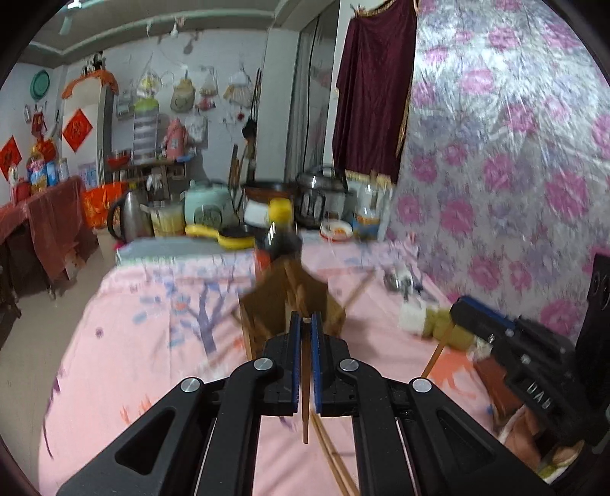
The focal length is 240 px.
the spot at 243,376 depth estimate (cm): 7.2
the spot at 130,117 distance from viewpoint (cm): 153.8
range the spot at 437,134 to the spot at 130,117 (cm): 261.2
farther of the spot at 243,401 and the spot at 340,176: spot at 340,176
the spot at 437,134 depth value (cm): 56.7
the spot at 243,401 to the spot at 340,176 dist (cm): 110.5
